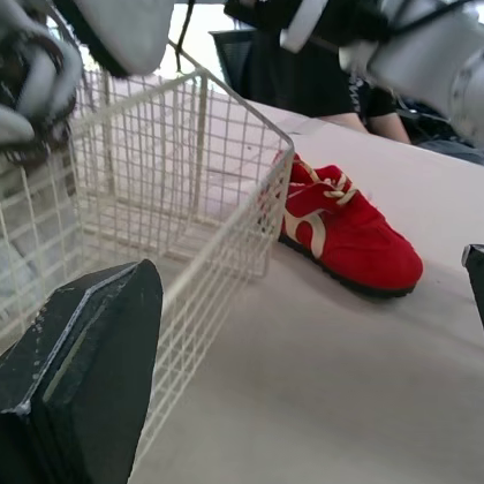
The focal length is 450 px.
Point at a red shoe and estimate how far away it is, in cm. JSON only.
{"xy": [331, 225], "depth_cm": 36.5}
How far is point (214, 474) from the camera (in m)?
0.211
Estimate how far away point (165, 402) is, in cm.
23.9
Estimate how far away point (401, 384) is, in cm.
27.3
